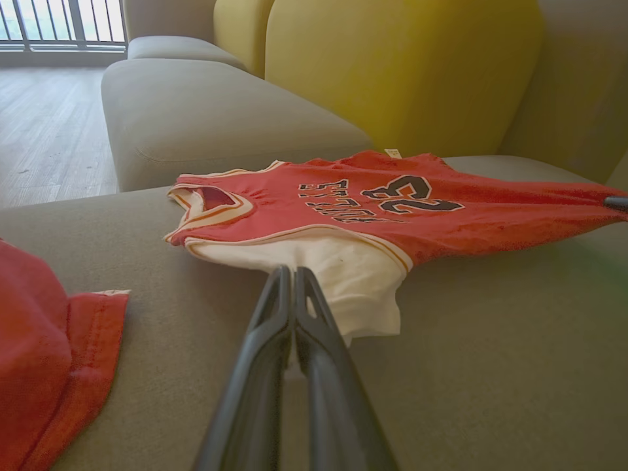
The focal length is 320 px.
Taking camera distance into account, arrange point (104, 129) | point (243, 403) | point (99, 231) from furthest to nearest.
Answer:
point (104, 129) → point (99, 231) → point (243, 403)

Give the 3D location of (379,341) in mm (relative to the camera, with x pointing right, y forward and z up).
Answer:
(45, 229, -73)

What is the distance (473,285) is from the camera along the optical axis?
292 mm

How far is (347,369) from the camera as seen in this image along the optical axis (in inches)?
2.75

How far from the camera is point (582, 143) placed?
0.71m

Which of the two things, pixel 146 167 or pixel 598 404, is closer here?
pixel 598 404

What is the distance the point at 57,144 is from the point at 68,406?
157.9 centimetres

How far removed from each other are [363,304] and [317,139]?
601mm

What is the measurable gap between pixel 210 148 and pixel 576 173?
2.633ft

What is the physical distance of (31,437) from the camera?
0.446ft

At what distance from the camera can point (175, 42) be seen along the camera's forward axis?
5.849ft

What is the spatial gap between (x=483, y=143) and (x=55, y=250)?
0.89 metres

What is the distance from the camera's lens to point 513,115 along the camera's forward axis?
31.87 inches

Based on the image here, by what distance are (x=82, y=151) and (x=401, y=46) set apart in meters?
1.29

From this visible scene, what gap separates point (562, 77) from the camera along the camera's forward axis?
27.95 inches

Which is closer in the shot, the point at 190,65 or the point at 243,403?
the point at 243,403

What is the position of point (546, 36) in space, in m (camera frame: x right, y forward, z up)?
(0.521, 0.722, 0.447)

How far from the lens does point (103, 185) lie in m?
1.07

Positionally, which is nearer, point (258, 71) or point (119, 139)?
point (119, 139)

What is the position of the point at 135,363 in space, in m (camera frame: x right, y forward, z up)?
(-0.109, 0.189, -0.078)

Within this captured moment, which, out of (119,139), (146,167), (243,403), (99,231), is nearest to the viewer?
(243,403)

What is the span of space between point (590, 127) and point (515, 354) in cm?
70.5

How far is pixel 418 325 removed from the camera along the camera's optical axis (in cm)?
24.6
